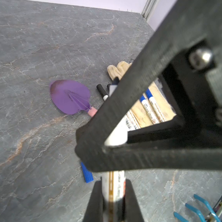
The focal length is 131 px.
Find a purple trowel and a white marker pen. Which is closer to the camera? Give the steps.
Purple trowel: pixel (70, 96), depth ≈ 26.9 cm
White marker pen: pixel (115, 193), depth ≈ 7.2 cm
Depths: 7.2 < 26.9
Closer to the camera: white marker pen
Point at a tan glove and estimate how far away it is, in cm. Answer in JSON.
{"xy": [117, 69], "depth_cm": 38.1}
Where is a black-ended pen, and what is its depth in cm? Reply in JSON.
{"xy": [102, 91], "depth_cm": 32.1}
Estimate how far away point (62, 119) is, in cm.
26.7
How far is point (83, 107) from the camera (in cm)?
26.6
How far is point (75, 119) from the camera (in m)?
0.277
